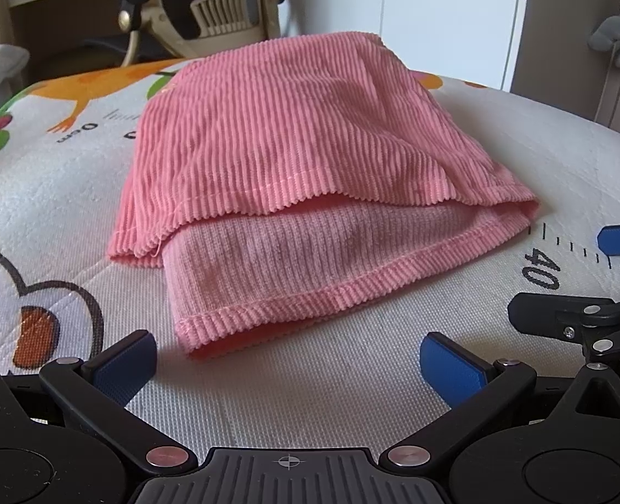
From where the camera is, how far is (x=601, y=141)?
1.083 feet

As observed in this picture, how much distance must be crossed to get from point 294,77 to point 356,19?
939 mm

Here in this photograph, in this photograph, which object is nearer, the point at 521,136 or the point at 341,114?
the point at 341,114

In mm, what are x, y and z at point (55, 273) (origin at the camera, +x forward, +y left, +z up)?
(180, 129, -12)

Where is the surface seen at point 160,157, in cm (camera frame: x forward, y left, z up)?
(18.4, 7.1, 4.5)

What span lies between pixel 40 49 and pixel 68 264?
1.529 m

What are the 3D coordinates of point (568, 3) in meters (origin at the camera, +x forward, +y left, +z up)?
(0.622, -0.560, 0.517)

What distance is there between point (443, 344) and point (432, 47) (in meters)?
0.868

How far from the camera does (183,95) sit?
0.216 m

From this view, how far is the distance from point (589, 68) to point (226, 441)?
3.749 ft

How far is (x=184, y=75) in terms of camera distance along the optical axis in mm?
243

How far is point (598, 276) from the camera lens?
19.6cm

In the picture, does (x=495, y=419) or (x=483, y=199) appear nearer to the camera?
(x=495, y=419)

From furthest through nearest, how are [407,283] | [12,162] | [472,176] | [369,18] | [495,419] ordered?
[369,18] > [12,162] > [472,176] > [407,283] > [495,419]

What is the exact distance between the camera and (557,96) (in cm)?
78.8

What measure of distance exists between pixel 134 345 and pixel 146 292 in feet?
0.214

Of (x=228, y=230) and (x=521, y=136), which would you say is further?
(x=521, y=136)

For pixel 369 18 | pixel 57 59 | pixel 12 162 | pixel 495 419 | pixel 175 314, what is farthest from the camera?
pixel 57 59

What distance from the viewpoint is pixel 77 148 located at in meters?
0.308

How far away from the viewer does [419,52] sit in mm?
847

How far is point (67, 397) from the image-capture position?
71 millimetres

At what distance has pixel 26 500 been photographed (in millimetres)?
42

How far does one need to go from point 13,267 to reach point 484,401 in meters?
0.223
